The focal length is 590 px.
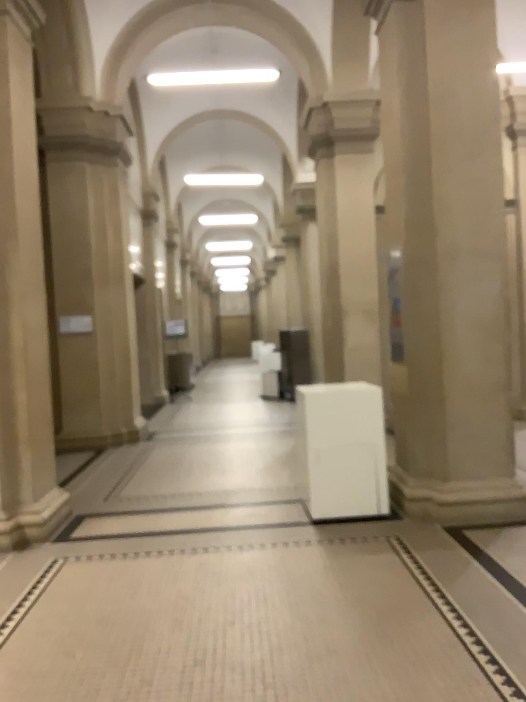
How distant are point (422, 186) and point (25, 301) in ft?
10.2

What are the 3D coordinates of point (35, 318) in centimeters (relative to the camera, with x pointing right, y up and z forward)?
(-175, 24, 453)

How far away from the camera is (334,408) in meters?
4.50

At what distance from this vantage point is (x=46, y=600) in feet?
11.0

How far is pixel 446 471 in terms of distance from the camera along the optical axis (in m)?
4.52

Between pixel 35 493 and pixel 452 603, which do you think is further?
pixel 35 493

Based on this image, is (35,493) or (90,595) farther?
(35,493)

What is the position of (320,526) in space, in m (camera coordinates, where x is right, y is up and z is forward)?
(0.42, -1.31, 4.38)

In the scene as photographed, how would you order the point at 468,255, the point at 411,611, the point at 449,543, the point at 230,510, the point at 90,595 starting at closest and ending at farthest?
the point at 411,611
the point at 90,595
the point at 449,543
the point at 468,255
the point at 230,510

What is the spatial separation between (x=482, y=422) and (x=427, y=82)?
2.60m

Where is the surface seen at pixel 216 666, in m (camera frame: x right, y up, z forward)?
(-0.21, -1.41, 2.63)

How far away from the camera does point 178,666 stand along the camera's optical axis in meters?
2.65

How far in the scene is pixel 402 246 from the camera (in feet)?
14.9

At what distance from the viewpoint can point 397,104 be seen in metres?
4.60

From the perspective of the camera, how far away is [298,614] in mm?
3061

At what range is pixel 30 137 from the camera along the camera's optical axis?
454cm

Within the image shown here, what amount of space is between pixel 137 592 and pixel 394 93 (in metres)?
4.01

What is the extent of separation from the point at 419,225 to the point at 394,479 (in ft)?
6.57

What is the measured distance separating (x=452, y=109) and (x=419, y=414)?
230 cm

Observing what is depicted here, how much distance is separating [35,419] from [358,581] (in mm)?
2718

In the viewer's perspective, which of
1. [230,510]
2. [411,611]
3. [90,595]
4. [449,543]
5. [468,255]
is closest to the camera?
[411,611]

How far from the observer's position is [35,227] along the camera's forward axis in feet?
14.9
